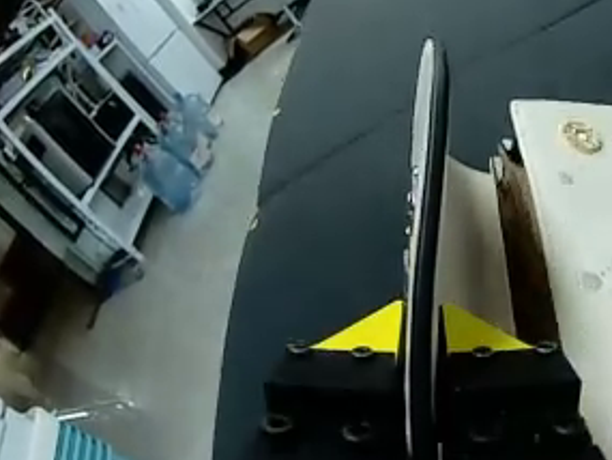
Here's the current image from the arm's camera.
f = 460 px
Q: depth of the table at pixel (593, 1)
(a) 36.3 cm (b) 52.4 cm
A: a
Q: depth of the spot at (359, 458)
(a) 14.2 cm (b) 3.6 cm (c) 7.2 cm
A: c
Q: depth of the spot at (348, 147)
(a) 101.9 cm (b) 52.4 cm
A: b
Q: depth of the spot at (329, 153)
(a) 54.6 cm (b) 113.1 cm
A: a
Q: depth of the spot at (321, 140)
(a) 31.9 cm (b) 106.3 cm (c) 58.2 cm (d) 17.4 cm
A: c
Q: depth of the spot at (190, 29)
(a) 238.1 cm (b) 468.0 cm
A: b
